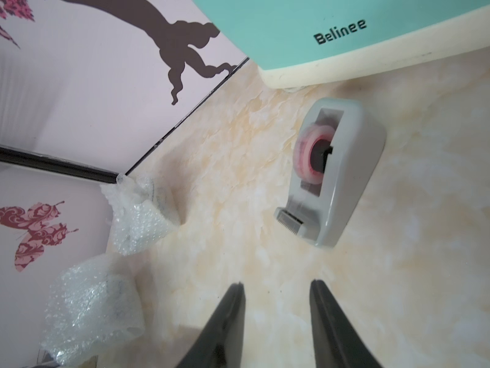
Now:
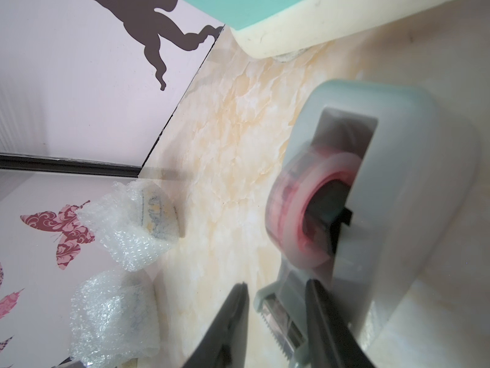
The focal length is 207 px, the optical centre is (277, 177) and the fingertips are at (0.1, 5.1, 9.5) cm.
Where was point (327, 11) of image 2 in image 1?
[323, 69]
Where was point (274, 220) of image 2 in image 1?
[297, 158]
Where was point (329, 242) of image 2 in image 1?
[322, 164]
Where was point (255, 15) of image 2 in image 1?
[283, 64]
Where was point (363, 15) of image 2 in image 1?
[339, 73]
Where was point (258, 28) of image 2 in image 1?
[279, 71]
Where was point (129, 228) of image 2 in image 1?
[146, 203]
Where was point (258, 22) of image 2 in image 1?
[280, 68]
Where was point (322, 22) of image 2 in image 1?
[317, 74]
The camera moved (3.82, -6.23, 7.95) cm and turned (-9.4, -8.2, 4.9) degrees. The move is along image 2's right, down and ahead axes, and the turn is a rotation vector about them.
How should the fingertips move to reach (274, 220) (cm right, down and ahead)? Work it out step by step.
In image 1: (297, 158)
Lens distortion: small
With the camera's turn undone = (297, 158) rotated by (9.4, 8.2, -4.9) degrees = (325, 119)
Parallax in y = 119 - 220 = -101 px
Pixels from centre = 119 - 177 = -58 px
Depth = (focal length · move down - pixels from centre · move ahead) / parallax = (207 · (-6.23) - (-58) · 7.95) / (-101) = (-1289.61 - (-461.1)) / (-101) = -828.51 / (-101) = 8.2 cm
Right of the camera = (x - centre x) · depth / focal length = (274 - 277) · 8.2 / 207 = -0.1 cm
Down from the camera = (y - centre y) · depth / focal length = (220 - 177) · 8.2 / 207 = 1.7 cm
Offset = (right, down, depth) - fingertips = (-0.1, 1.7, 8.2) - (0.1, 5.1, 9.5) = (-0.2, -3.4, -1.3) cm
Would the fingertips close on that exact spot? no
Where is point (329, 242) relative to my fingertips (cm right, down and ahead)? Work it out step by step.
In image 1: (322, 164)
Lens distortion: small
With the camera's turn undone = (322, 164) rotated by (9.4, 8.2, -4.9) degrees = (353, 122)
Parallax in y = 122 - 242 = -120 px
Pixels from centre = 122 - 177 = -55 px
Depth = (focal length · move down - pixels from centre · move ahead) / parallax = (207 · (-6.23) - (-55) · 7.95) / (-120) = (-1289.61 - (-437.25)) / (-120) = -852.36 / (-120) = 7.1 cm
Right of the camera = (x - centre x) · depth / focal length = (329 - 277) · 7.1 / 207 = 1.8 cm
Down from the camera = (y - centre y) · depth / focal length = (242 - 177) · 7.1 / 207 = 2.2 cm
Offset = (right, down, depth) - fingertips = (1.8, 2.2, 7.1) - (0.1, 5.1, 9.5) = (1.7, -2.9, -2.4) cm
Would the fingertips close on that exact spot? no
